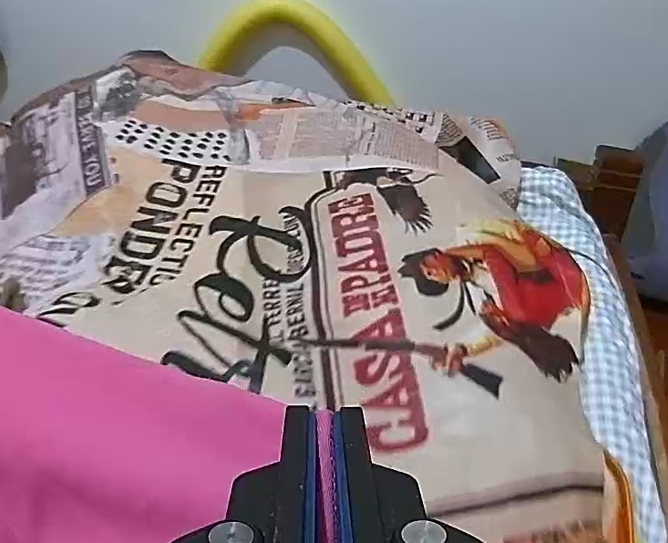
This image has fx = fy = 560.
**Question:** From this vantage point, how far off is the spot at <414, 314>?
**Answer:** 37.8 cm.

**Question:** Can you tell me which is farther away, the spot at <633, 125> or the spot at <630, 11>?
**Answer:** The spot at <633, 125>.

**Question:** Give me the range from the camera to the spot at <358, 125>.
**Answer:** 57.7 cm.

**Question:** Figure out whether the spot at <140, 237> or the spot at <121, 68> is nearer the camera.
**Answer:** The spot at <140, 237>.

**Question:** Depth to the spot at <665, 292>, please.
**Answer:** 110.8 cm.

